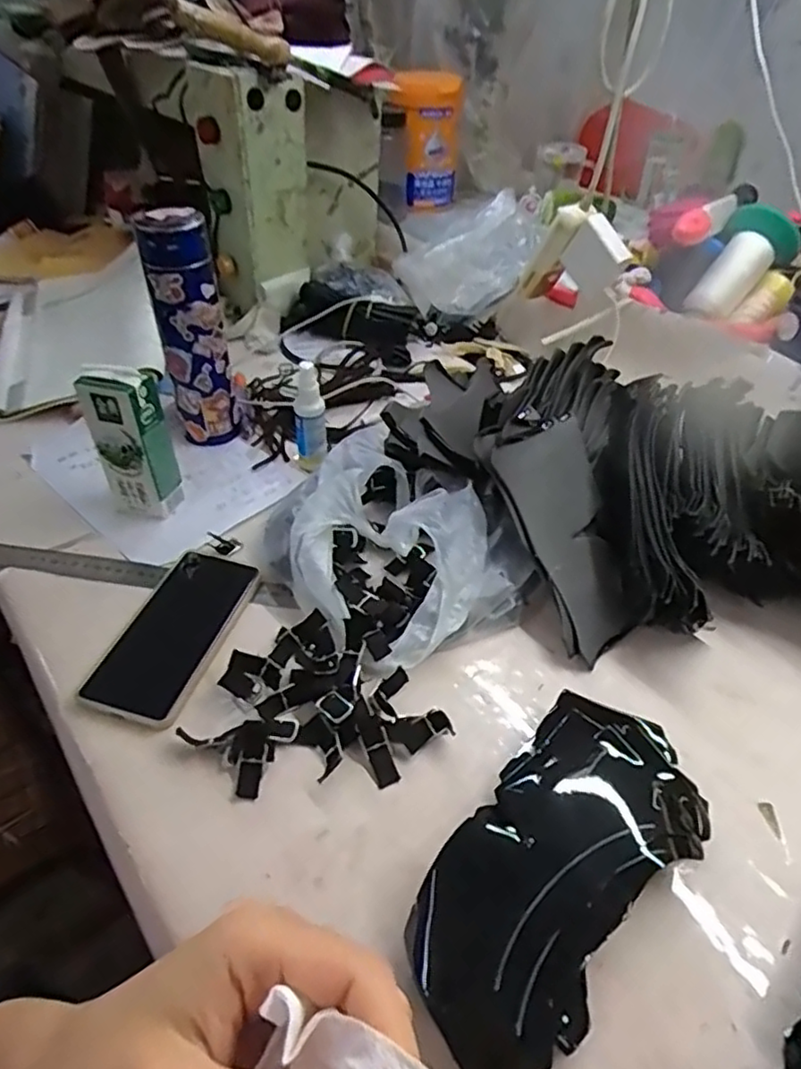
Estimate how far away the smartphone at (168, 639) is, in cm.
51.1
